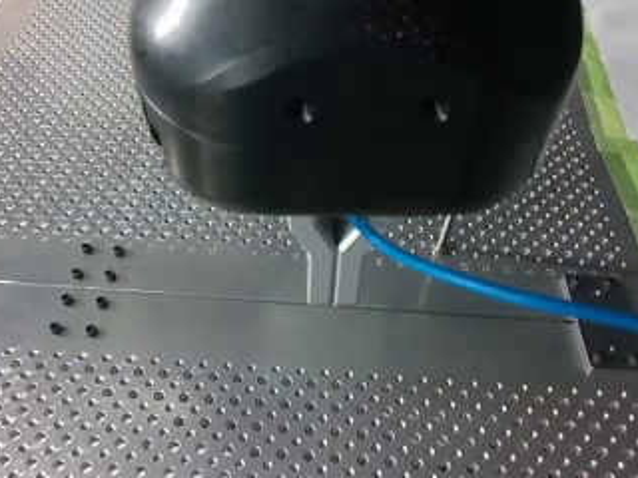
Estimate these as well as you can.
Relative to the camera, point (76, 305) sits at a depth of 521 mm.
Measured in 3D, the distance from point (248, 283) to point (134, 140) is 245 mm.
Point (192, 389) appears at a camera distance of 474 mm.
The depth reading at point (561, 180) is 670 mm.
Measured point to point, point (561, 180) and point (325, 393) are 368 mm apart.
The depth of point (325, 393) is 480 mm.
